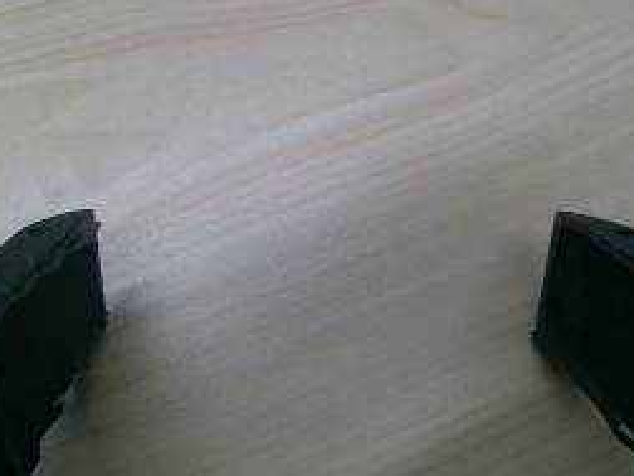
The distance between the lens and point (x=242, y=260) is 4 inches.
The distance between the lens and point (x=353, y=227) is 5 inches.
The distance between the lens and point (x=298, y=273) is 4 inches.
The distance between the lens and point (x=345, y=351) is 4 inches.
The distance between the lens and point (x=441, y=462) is 4 inches.
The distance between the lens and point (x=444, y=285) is 5 inches.
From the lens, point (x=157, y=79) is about 5 inches away.
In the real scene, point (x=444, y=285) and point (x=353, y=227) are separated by 1 inch, point to point.
